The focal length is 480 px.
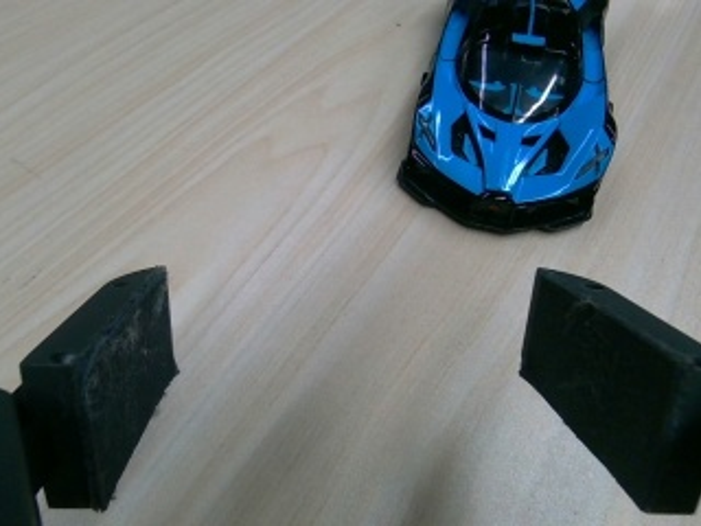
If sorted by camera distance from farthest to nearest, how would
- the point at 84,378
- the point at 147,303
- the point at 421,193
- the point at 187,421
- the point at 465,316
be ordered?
the point at 421,193
the point at 465,316
the point at 187,421
the point at 147,303
the point at 84,378

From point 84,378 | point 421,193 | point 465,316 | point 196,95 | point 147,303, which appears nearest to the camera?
point 84,378

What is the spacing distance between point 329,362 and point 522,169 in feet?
0.295

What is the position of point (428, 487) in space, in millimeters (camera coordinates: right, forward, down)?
(19, 122, 57)

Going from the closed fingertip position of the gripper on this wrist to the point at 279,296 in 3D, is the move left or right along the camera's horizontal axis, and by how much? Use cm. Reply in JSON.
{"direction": "left", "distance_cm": 2.2}

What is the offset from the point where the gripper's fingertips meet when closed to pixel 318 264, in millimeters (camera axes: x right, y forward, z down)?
(-10, 46, -7)

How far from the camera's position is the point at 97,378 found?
0.205 ft

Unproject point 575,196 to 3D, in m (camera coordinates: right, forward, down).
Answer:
(0.074, 0.164, -0.022)

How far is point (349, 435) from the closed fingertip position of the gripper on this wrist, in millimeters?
42

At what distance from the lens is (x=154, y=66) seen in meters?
0.219

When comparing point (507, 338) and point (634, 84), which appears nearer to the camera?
point (507, 338)

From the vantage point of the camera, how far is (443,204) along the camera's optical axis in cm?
16.8

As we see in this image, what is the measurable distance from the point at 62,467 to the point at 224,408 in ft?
0.234

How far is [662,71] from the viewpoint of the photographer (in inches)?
8.98

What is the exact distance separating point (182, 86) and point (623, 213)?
0.616 ft

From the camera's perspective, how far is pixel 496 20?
19.0 cm

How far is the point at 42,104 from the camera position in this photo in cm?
20.3

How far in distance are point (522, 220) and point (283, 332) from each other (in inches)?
3.43

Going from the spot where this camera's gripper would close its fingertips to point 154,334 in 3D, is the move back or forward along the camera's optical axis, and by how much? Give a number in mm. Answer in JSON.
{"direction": "back", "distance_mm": 32}

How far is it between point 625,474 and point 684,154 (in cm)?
16.9

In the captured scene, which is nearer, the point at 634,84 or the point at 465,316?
the point at 465,316

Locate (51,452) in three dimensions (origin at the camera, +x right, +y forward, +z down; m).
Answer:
(-0.040, 0.060, 0.026)

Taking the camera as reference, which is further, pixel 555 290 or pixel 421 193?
pixel 421 193

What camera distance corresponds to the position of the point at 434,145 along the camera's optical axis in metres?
0.169

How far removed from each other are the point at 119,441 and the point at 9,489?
0.076 feet

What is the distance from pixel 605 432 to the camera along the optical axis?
0.251ft

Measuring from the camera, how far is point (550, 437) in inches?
5.18
